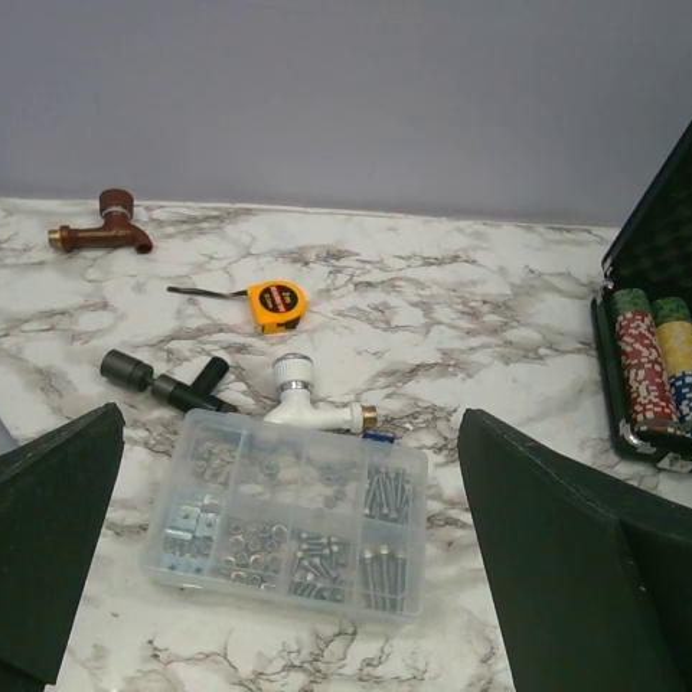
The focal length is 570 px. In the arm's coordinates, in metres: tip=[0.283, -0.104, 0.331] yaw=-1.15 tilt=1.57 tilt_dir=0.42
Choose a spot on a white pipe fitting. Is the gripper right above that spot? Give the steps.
White pipe fitting: pixel (291, 371)
Going straight down, the gripper lands at: (253, 670)
Gap right in the image ≈ 0.018 m
Gap up in the image ≈ 0.234 m
Image right, in the arm's axes = (cos(yaw), sin(yaw)) = (cos(-1.15), sin(-1.15)) = (0.408, -0.913)
Image up, in the arm's axes = (-sin(yaw), cos(yaw)) = (0.913, 0.408)
Move = gap right × image right + gap up × image up = 0.018 × (0.408, -0.913) + 0.234 × (0.913, 0.408) = (0.221, 0.079) m
Goal = tip + move = (0.283, -0.104) + (0.221, 0.079) = (0.504, -0.025) m
Length of the move = √(0.221² + 0.079²) = 0.235 m
Lined up (within 0.02 m)? 0.235 ≥ 0.02, so no
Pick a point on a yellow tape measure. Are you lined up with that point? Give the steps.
Yellow tape measure: pixel (276, 302)
Going straight down, the gripper lands at: (253, 670)
Gap right in the image ≈ 0.001 m
Gap up in the image ≈ 0.332 m
Image right, in the arm's axes = (cos(yaw), sin(yaw)) = (cos(-1.15), sin(-1.15)) = (0.408, -0.913)
Image up, in the arm's axes = (-sin(yaw), cos(yaw)) = (0.913, 0.408)
Move = gap right × image right + gap up × image up = 0.001 × (0.408, -0.913) + 0.332 × (0.913, 0.408) = (0.304, 0.135) m
Goal = tip + move = (0.283, -0.104) + (0.304, 0.135) = (0.587, 0.031) m
Length of the move = √(0.304² + 0.135²) = 0.333 m
Lined up (within 0.02 m)? 0.333 ≥ 0.02, so no
